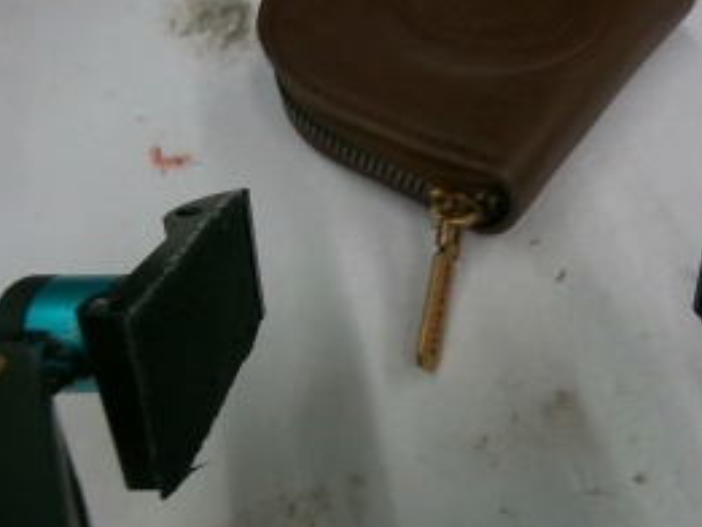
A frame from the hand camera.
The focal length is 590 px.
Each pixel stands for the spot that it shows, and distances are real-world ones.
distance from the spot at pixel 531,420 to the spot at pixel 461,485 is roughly 1.9 cm
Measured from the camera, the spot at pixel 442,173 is 12.0 cm away.
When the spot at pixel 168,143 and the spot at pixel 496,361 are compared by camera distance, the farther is the spot at pixel 168,143.
